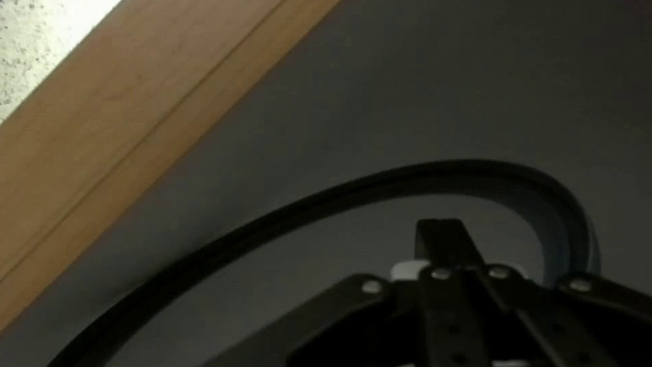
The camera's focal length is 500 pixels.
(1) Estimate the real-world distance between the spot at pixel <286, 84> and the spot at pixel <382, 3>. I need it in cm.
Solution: Around 5.0 cm, point to point.
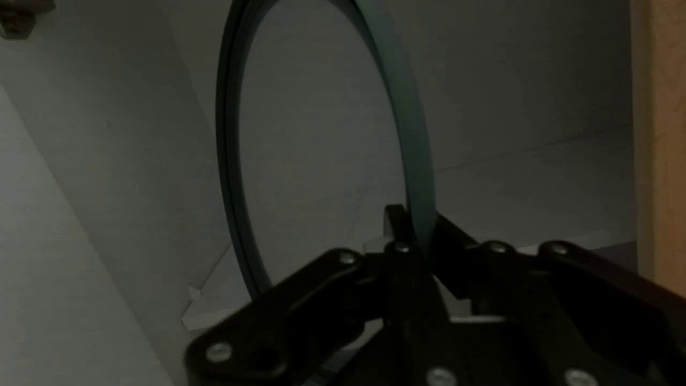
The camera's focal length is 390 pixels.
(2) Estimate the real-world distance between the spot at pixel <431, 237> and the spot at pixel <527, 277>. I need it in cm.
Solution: Around 4.6 cm, point to point.
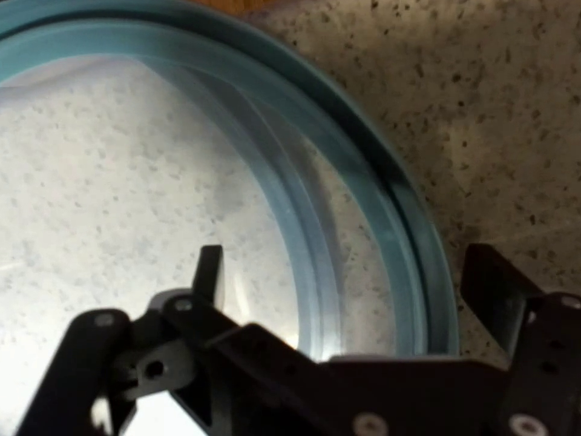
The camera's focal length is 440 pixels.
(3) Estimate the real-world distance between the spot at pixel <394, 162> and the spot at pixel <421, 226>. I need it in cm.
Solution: Around 2.7 cm, point to point.
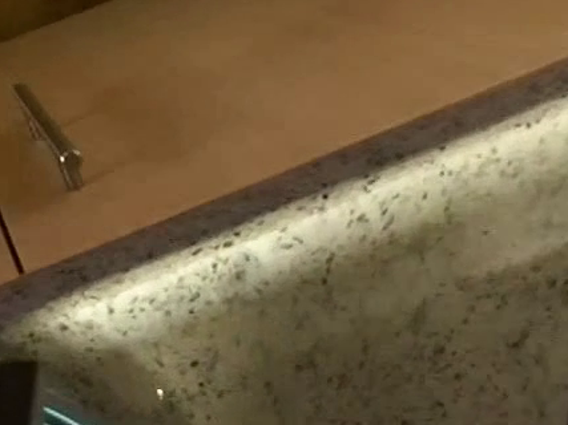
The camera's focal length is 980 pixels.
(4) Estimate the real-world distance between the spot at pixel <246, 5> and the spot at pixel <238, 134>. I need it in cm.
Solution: Around 33.6 cm, point to point.
